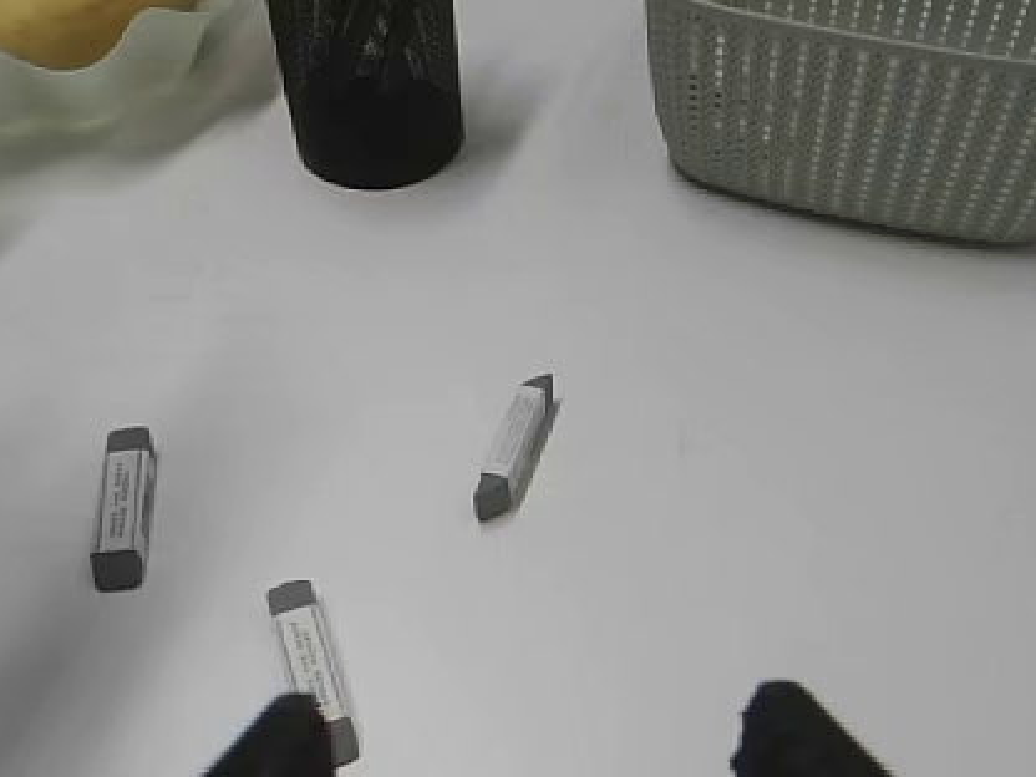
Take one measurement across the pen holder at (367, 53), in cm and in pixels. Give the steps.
Actual size ≈ 7.0 cm
Edge pixels: (285, 88), (456, 75)
Apparent size = √((456 - 285)² + (88 - 75)²) = 171 px
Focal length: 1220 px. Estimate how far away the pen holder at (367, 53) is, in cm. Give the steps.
Depth = focal length · actual size / apparent size = 1220 · 7.0 / 171 = 49.9 cm
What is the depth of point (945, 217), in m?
0.484
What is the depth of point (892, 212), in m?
0.489
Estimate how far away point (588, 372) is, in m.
0.454
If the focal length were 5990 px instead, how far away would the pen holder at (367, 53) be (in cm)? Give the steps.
Depth = focal length · actual size / apparent size = 5990 · 7.0 / 171 = 245.2 cm
